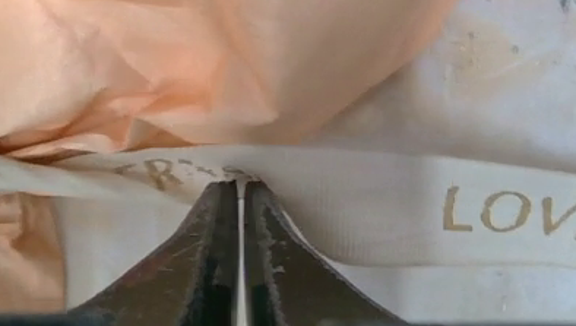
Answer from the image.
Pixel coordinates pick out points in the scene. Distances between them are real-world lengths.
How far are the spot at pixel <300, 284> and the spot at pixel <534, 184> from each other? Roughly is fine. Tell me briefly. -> Just about 9 centimetres.
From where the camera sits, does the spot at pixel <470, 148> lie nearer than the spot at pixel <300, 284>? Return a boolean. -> false
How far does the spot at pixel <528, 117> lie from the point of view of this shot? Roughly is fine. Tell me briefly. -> The camera is 16 centimetres from the spot at pixel <528, 117>.
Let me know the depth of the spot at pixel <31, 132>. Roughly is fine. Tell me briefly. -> 15 centimetres.
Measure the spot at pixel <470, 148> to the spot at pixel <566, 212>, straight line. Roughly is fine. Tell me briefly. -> Roughly 3 centimetres.
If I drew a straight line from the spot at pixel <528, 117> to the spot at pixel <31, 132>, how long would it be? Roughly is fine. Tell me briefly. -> Looks like 12 centimetres.
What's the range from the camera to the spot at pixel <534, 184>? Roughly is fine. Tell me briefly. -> Roughly 16 centimetres.
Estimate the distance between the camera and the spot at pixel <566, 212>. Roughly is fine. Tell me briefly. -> The camera is 16 centimetres from the spot at pixel <566, 212>.
